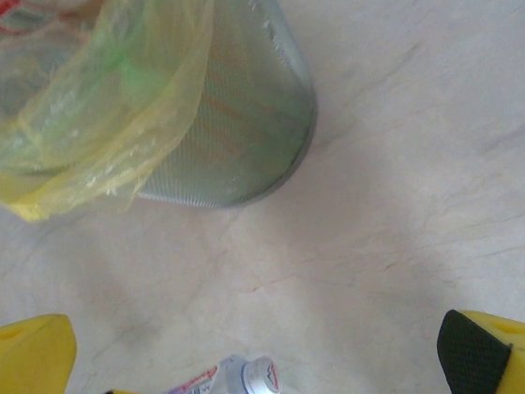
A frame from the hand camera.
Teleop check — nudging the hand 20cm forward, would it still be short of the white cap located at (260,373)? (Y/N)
N.

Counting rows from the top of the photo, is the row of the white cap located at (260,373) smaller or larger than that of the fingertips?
Larger.

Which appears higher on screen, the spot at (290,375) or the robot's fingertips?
The robot's fingertips.

